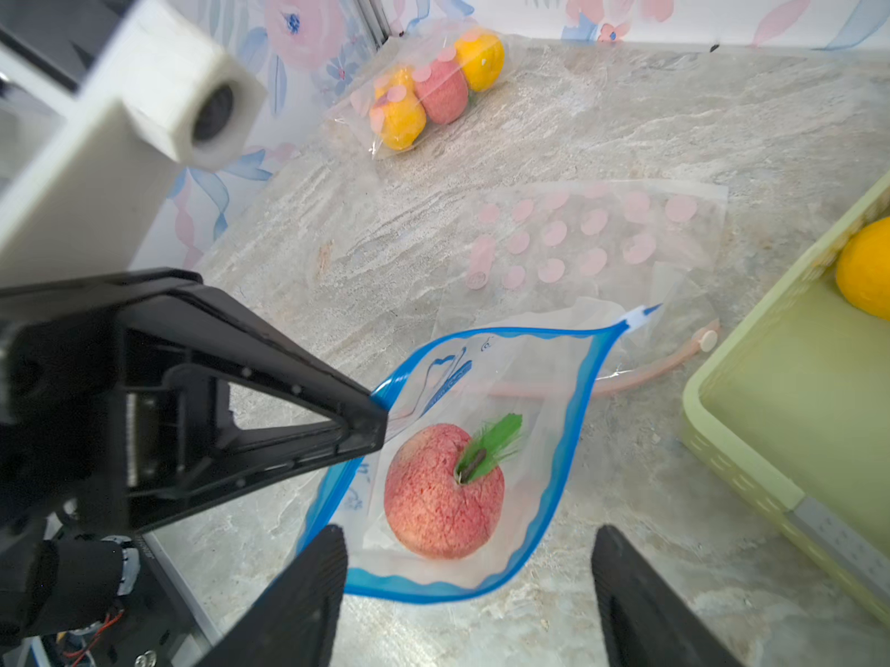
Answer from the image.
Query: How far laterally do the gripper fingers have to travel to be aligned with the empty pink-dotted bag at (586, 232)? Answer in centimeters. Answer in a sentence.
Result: To line the gripper up with the empty pink-dotted bag at (586, 232), it needs to move 10.6 cm right.
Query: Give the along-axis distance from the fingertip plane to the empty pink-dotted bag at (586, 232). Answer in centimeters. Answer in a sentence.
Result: Depth-wise, along the approach, the empty pink-dotted bag at (586, 232) lies in front of the fingers by 30.0 cm.
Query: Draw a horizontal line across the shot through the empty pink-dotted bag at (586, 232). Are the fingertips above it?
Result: No.
